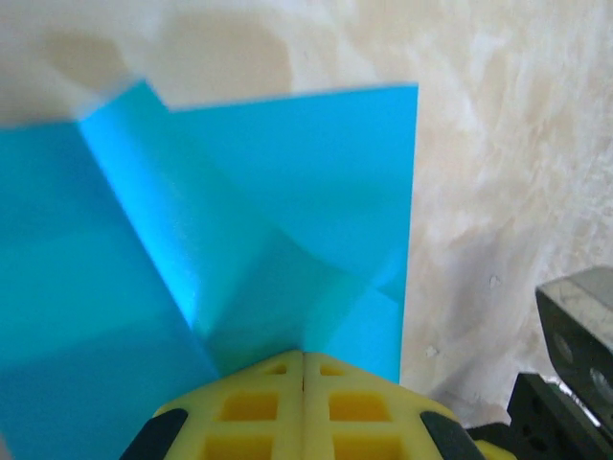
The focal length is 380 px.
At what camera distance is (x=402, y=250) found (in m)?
0.11

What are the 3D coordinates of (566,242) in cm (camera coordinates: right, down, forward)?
(17.7, 0.6, 24.8)

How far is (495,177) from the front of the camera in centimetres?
14.6

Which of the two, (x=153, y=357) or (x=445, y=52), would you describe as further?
(x=445, y=52)

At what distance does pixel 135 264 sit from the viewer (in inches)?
2.42

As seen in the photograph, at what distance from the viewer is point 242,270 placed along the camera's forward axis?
0.08 meters

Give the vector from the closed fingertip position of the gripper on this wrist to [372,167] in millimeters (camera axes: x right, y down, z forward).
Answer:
(17, -51, 1)

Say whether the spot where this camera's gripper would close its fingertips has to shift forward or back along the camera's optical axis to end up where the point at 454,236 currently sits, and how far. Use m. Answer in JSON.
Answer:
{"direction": "forward", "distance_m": 0.042}

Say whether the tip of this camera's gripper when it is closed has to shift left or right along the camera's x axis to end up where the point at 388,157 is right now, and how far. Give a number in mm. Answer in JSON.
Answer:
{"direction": "right", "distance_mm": 22}

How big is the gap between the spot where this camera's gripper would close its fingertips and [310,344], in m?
0.007

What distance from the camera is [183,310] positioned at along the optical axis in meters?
0.07

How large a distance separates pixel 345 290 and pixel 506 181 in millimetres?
97

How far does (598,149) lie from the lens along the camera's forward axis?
0.793ft

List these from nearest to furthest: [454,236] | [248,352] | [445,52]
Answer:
[248,352] < [445,52] < [454,236]

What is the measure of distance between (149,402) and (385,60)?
8.9 cm

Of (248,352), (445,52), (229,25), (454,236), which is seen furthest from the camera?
(454,236)

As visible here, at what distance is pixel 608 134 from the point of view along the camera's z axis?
0.818 feet

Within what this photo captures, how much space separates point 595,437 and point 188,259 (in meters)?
0.16

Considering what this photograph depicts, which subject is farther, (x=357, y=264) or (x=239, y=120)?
(x=357, y=264)

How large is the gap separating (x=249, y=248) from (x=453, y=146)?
0.258 feet

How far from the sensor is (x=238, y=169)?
6.9 centimetres

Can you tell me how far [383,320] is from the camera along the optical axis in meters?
0.12

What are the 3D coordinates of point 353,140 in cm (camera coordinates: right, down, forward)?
(1.2, -2.2, 8.8)

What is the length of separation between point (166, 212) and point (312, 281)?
0.04 meters

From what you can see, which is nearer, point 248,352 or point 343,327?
point 248,352

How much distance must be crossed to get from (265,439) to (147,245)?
3.6 centimetres

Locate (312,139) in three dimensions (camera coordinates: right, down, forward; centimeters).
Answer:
(0.3, -2.0, 8.0)
